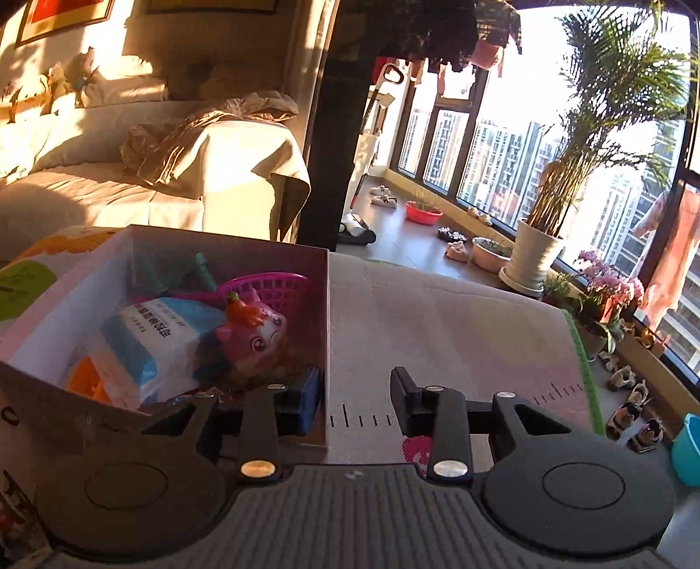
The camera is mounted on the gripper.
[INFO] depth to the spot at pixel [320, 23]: 86.4 centimeters
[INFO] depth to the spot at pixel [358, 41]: 111.9 centimeters
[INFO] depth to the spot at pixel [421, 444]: 20.5 centimeters
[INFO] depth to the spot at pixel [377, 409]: 22.6 centimeters
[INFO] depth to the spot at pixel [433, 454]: 6.1 centimeters
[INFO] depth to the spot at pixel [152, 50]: 99.3 centimeters
